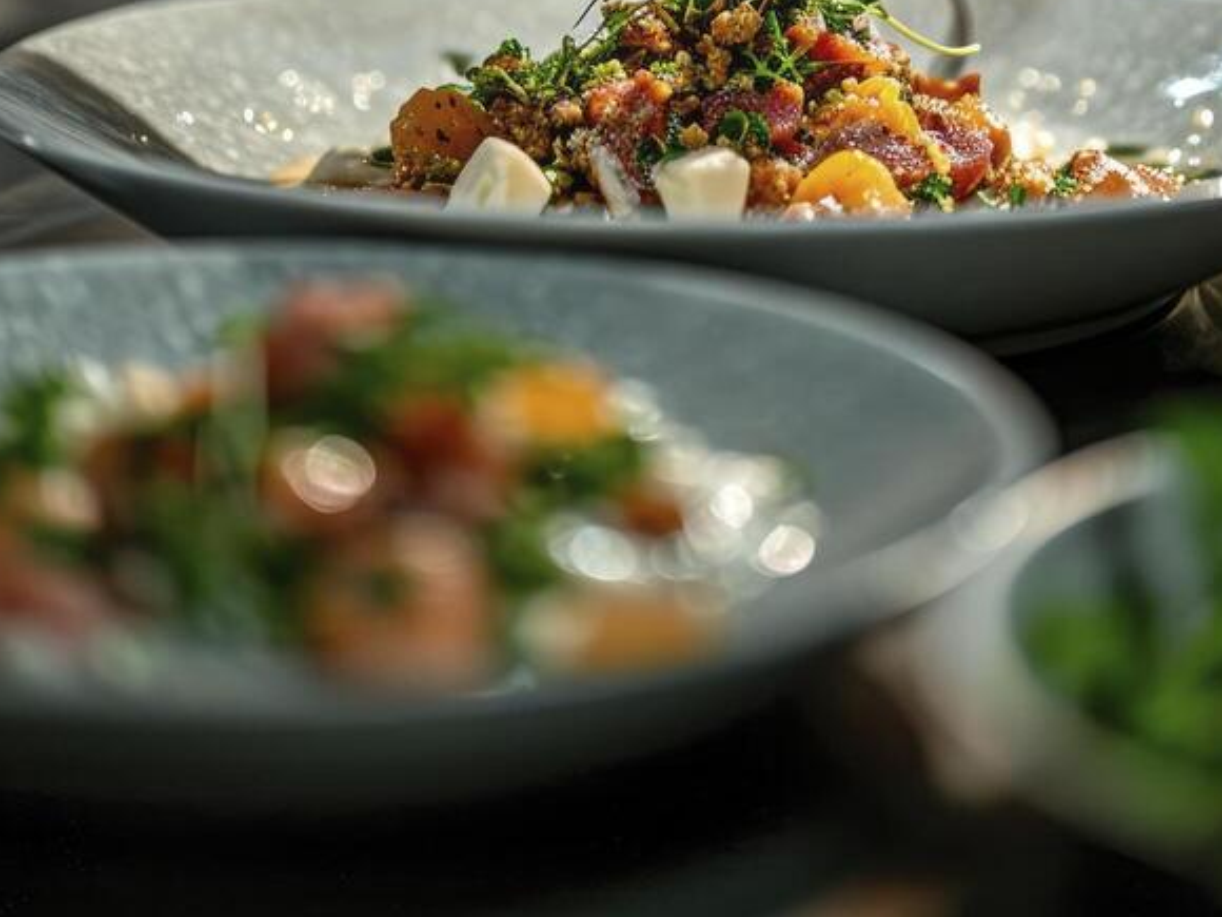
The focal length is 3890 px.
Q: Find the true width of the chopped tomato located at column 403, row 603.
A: In reality, the chopped tomato located at column 403, row 603 is 28 millimetres wide.
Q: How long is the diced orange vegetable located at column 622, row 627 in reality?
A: A ruler laid along the diced orange vegetable located at column 622, row 627 would read about 28 millimetres.
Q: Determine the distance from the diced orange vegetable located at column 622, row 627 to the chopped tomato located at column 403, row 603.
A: Between the diced orange vegetable located at column 622, row 627 and the chopped tomato located at column 403, row 603, the distance is 32 millimetres.
